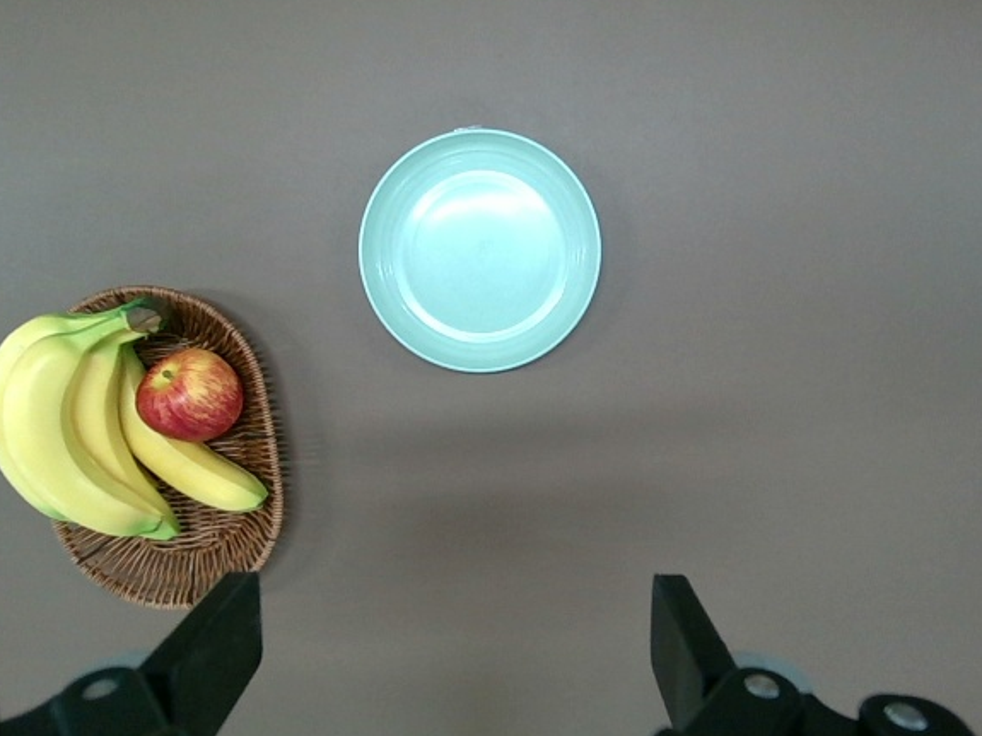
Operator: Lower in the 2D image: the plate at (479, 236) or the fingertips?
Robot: the fingertips
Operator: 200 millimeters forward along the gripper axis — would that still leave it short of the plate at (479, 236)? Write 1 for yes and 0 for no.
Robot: 1
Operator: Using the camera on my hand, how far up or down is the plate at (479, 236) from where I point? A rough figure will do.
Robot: up 112 millimeters
